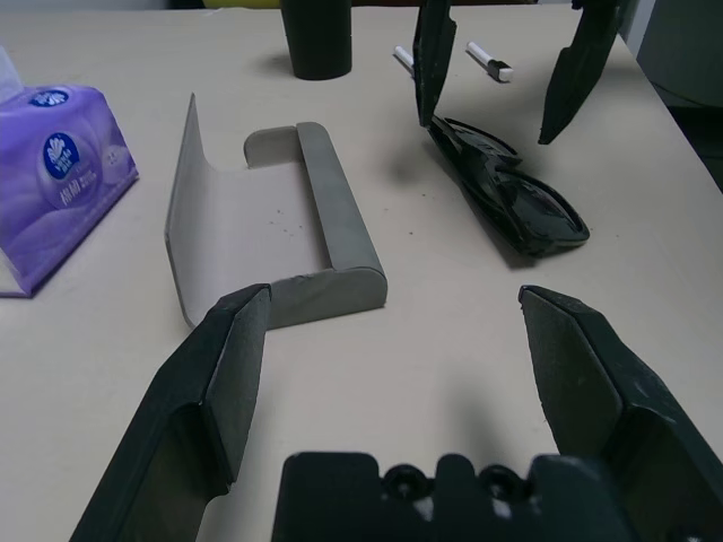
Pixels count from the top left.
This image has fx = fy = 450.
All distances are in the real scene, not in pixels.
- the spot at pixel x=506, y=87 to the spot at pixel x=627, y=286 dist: 25.9 centimeters
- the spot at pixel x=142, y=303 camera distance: 21.0 centimeters
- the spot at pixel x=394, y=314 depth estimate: 19.4 centimeters
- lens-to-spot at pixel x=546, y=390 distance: 10.6 centimeters
